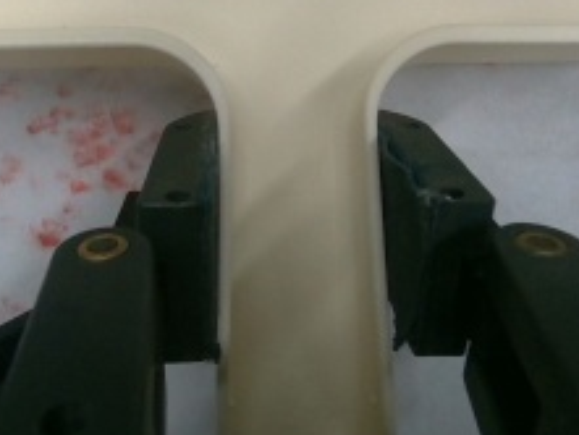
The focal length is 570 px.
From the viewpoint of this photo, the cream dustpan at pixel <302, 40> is 102 mm away.
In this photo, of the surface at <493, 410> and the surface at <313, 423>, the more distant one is the surface at <313, 423>.
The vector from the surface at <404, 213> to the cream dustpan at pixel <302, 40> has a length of 42 mm.
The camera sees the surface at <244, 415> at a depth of 96 mm.
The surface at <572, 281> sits 62 mm from the camera.
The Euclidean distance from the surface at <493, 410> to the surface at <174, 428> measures 62 mm.
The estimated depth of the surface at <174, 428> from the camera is 107 mm.
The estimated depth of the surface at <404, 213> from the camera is 78 mm.
